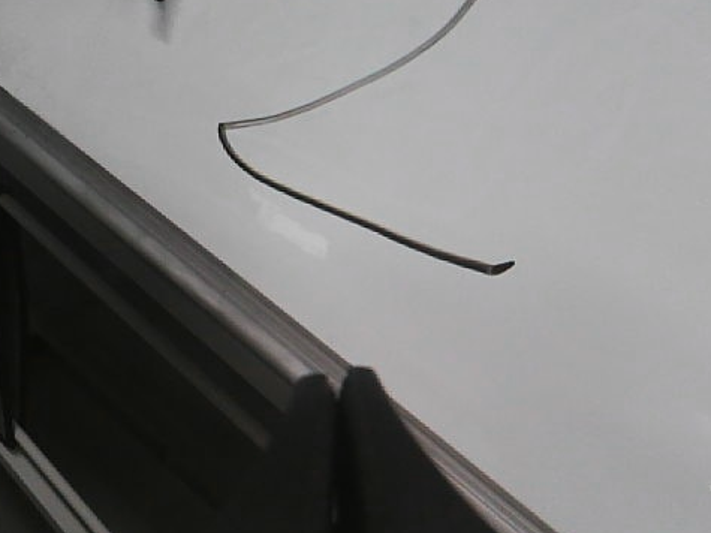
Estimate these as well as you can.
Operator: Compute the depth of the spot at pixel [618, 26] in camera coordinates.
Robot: It's roughly 271 mm from the lens.
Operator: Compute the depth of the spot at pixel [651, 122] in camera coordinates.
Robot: Roughly 260 mm from the viewpoint.
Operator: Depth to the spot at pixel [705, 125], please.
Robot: It's roughly 253 mm from the lens.
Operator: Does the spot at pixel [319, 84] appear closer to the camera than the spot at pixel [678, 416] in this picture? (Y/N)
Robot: N
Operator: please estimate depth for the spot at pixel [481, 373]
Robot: That's 266 mm.
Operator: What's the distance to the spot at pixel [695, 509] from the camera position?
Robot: Its depth is about 235 mm.
